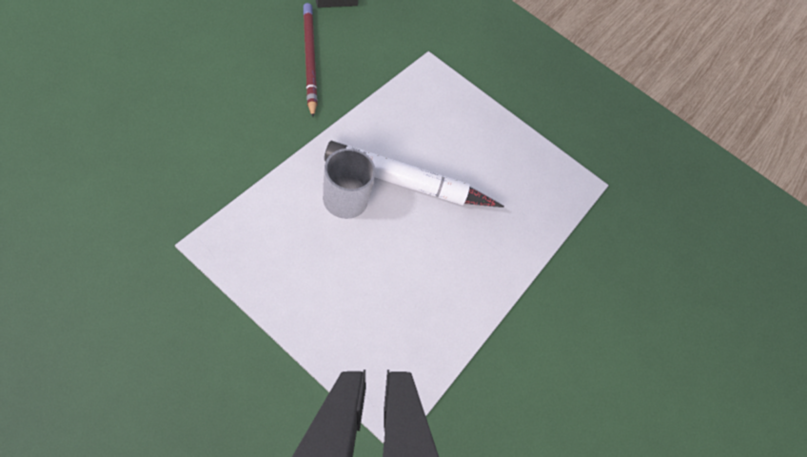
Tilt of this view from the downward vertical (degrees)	30°
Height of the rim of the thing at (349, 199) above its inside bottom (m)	0.034 m
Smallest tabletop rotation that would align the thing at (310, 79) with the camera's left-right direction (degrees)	83°
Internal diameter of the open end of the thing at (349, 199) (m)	0.033 m
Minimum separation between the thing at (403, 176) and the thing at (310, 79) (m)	0.034 m
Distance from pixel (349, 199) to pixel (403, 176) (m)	0.056 m
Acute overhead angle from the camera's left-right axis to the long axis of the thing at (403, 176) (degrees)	15°
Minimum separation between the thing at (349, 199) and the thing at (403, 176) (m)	0.005 m
